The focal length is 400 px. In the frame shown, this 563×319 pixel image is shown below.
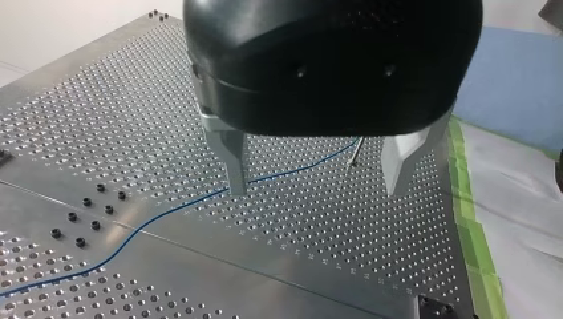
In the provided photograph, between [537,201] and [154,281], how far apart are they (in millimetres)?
796

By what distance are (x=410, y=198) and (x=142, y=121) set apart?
0.484 metres

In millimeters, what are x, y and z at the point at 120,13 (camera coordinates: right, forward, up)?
(-649, 1585, 618)

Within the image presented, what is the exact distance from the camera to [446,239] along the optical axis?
2.144ft

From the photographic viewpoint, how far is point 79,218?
0.495 metres

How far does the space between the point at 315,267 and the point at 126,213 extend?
25.5 cm

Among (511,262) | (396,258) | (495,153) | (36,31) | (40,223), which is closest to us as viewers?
(40,223)

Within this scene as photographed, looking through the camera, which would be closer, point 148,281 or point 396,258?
point 148,281

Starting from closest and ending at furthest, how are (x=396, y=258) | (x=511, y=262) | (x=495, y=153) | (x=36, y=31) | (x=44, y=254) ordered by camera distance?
(x=44, y=254) < (x=396, y=258) < (x=511, y=262) < (x=495, y=153) < (x=36, y=31)

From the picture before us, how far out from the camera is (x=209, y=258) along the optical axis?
50.1 cm

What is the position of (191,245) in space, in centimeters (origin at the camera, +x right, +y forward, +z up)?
(-11.9, 50.9, -9.2)

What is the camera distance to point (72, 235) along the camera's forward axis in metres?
0.474

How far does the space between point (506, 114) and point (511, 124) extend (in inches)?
1.38

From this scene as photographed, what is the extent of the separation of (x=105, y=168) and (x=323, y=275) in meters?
0.339

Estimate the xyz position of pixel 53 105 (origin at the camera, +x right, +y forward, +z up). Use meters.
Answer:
(-0.375, 0.653, 0.107)

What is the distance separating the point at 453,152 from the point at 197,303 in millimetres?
682

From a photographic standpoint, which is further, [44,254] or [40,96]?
[40,96]

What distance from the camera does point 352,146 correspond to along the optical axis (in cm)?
80.4

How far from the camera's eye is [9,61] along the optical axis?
1841 millimetres

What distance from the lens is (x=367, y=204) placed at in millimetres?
672

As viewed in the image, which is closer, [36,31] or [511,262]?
[511,262]

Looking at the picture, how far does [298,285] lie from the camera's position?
0.505 meters

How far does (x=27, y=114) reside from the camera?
0.618 m
